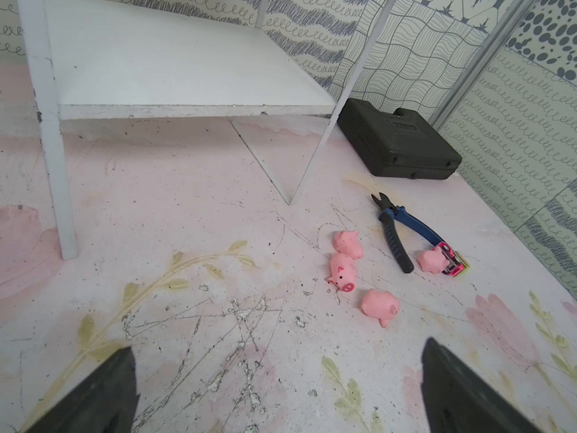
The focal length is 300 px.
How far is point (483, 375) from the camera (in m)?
0.373
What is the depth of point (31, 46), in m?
0.171
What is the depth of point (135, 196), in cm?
37.7
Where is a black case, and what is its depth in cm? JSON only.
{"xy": [396, 141], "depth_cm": 60.6}
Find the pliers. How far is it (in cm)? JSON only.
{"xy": [393, 213], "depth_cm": 52.2}
